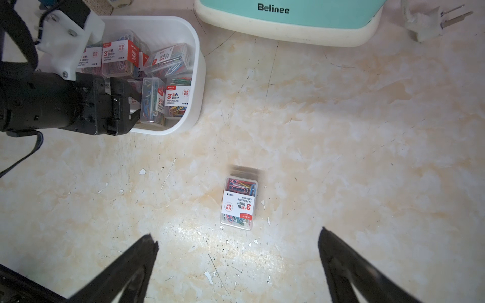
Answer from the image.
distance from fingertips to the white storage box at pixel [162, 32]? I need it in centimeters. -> 31.3 centimetres
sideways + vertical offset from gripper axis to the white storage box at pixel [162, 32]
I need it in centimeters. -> left by 12.4 centimetres; up by 12.0 centimetres
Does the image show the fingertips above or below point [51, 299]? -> above
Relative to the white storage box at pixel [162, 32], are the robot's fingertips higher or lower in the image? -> lower
